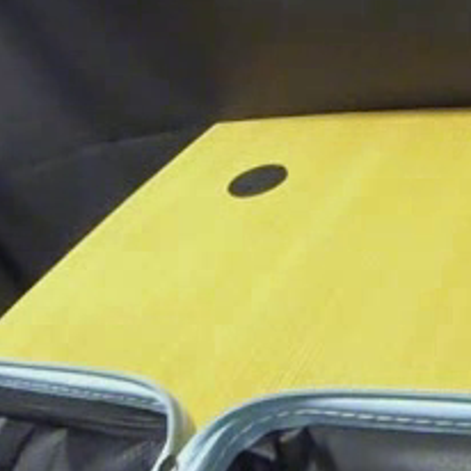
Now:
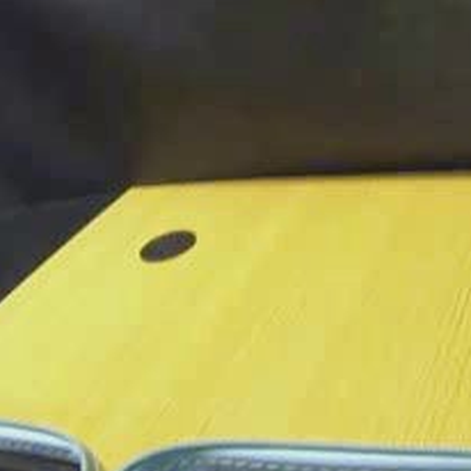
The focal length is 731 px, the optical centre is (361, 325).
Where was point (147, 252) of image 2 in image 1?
[235, 187]
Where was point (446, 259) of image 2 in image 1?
out of view
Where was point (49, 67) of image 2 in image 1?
[129, 3]
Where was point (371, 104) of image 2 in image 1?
out of view
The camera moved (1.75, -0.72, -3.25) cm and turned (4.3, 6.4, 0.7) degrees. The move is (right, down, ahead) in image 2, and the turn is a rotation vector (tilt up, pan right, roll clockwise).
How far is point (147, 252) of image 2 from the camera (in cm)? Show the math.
Match in image 1: (235, 187)
Lens distortion: too large to triangulate
Depth ≈ 63.0 cm
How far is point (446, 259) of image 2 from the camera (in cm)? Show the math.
Match in image 1: out of view, so can't triangulate
Depth ≈ 55.5 cm
